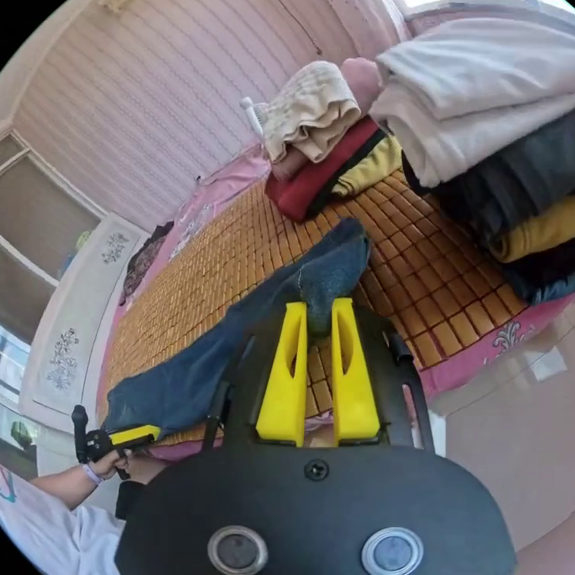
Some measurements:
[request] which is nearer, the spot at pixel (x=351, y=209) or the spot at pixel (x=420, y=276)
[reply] The spot at pixel (x=420, y=276)
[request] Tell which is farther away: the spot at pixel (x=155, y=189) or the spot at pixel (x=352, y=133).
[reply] The spot at pixel (x=155, y=189)
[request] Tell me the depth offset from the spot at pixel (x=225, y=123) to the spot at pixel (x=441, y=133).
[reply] About -54.4 inches
